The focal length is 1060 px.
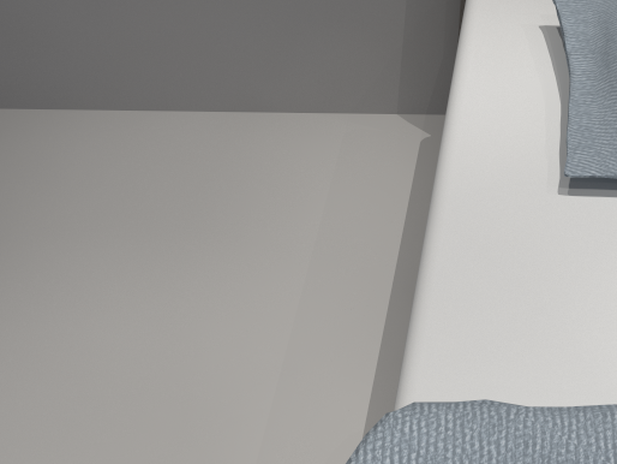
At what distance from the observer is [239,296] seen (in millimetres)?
2031

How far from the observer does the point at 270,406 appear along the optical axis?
1846 mm

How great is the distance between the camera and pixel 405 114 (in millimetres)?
2384

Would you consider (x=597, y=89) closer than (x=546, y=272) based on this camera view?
No

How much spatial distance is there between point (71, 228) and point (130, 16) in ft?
1.51

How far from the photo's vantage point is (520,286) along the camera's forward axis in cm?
145

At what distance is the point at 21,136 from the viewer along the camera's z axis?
240cm

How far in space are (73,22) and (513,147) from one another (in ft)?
3.52

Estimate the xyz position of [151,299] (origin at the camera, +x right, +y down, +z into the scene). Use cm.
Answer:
(-30, 13, 204)

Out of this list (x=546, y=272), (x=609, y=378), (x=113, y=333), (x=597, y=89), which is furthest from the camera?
(x=113, y=333)

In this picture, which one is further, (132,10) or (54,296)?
(132,10)

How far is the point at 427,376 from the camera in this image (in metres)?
1.35

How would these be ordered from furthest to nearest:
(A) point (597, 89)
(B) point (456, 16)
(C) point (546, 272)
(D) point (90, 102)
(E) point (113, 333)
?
1. (D) point (90, 102)
2. (B) point (456, 16)
3. (E) point (113, 333)
4. (A) point (597, 89)
5. (C) point (546, 272)

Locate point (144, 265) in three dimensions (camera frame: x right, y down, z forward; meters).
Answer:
(-0.32, 0.07, 2.10)

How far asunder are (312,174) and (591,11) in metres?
0.72

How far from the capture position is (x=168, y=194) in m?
2.24

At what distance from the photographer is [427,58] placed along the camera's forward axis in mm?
2273

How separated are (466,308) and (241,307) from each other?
0.68m

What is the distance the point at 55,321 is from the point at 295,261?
1.55ft

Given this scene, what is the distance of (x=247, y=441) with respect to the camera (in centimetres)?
180

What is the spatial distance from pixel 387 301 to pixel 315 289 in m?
0.14

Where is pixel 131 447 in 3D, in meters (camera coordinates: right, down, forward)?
(-0.30, 0.37, 1.80)

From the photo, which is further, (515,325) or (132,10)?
(132,10)
